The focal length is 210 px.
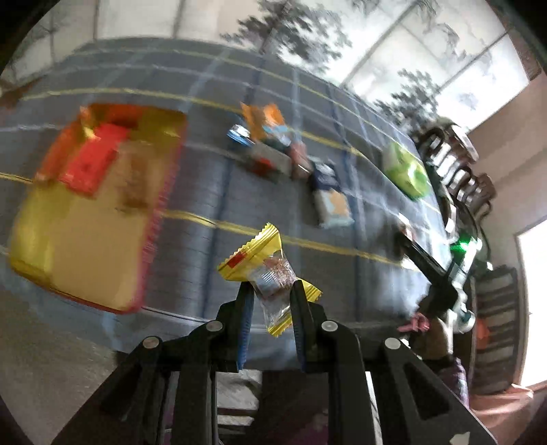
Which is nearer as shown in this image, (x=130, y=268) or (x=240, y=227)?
(x=130, y=268)

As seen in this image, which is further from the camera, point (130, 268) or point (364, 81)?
point (364, 81)

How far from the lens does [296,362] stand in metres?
0.21

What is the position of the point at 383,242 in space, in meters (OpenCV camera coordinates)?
(0.199, 0.018, 0.344)

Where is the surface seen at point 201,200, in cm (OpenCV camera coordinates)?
(-8.5, -3.9, 24.1)

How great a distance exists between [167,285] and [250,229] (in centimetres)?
11.7

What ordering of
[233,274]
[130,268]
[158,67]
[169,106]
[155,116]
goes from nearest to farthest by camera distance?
[233,274] → [130,268] → [155,116] → [169,106] → [158,67]

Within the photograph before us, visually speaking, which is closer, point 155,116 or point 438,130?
point 155,116

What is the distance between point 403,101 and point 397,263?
119.9cm

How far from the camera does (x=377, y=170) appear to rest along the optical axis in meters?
0.40

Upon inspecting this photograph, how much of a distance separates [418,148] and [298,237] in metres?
1.49

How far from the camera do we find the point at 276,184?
0.29 metres

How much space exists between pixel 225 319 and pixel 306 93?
1.771 feet

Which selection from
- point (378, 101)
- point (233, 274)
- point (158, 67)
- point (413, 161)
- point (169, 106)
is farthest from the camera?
point (378, 101)

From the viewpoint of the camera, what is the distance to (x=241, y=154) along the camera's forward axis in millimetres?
289

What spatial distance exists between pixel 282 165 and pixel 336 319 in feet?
0.72

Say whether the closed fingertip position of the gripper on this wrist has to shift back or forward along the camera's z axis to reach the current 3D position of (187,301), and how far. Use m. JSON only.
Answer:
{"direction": "forward", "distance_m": 0.063}

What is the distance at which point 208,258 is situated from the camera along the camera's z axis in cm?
22.0

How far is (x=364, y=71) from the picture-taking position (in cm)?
83.0

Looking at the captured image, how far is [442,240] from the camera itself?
1.564ft

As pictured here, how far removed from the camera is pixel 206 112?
11.68 inches

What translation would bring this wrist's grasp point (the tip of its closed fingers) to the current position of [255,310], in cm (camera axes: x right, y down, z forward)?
(-1.8, 5.1, 9.0)

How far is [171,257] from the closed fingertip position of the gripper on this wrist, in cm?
13.0

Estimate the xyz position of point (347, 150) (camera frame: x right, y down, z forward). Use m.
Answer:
(0.152, -0.167, 0.388)

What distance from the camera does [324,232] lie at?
298 millimetres

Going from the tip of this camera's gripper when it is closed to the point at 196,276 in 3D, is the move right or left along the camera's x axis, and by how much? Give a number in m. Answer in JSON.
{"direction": "left", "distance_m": 0.080}

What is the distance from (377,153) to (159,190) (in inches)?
19.40
